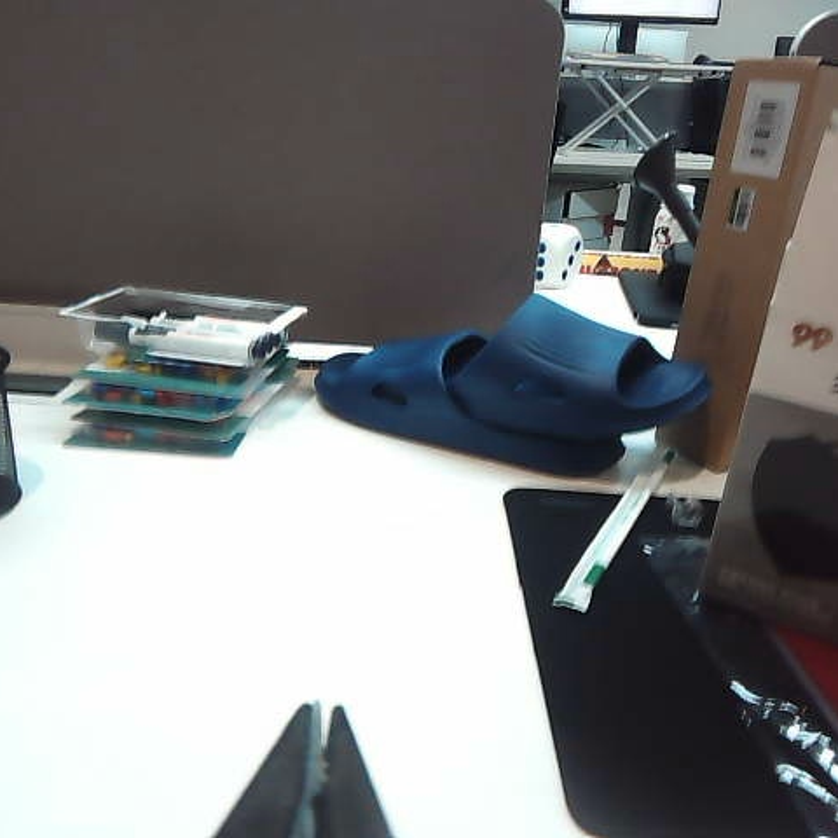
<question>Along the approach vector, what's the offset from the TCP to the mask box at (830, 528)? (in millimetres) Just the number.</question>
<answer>242</answer>
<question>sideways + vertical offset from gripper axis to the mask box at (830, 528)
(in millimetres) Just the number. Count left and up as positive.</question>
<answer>-213, -165</answer>
